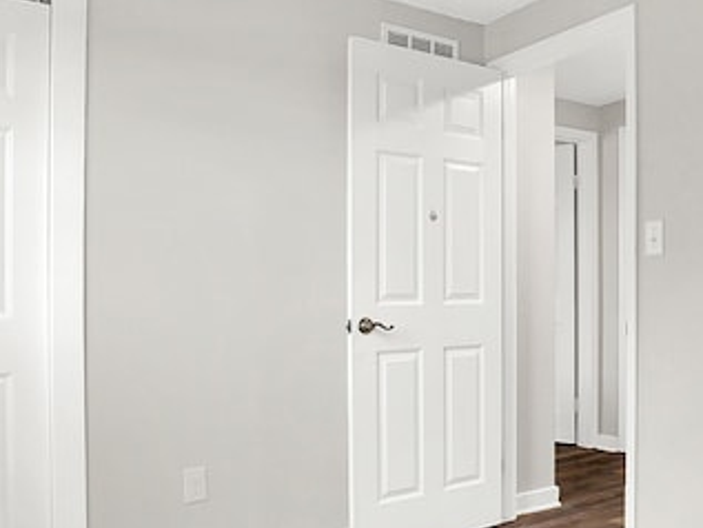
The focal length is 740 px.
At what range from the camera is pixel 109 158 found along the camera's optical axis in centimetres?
279

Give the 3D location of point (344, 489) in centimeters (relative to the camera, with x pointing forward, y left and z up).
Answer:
(316, 2, -95)

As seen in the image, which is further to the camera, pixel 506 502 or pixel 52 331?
pixel 506 502

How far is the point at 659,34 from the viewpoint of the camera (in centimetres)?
261

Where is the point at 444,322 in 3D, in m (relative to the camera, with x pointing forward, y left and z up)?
(3.23, -0.42, -0.26)

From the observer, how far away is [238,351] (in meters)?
2.96

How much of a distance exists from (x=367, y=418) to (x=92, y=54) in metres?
1.68

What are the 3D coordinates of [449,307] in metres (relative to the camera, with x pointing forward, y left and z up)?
(3.25, -0.44, -0.19)

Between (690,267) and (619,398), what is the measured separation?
269 cm

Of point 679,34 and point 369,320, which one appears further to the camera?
point 369,320

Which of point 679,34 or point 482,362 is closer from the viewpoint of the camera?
point 679,34

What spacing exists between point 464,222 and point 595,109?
2365 mm

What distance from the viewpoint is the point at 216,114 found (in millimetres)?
2947

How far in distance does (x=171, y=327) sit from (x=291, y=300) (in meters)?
0.47

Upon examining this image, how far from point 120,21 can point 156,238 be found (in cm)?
78

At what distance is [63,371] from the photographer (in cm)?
268

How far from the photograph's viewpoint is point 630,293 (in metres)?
2.67

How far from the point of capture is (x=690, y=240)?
2.46 metres

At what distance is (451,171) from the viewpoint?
129 inches

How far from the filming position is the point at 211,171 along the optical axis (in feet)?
9.63

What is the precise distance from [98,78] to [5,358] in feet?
3.29
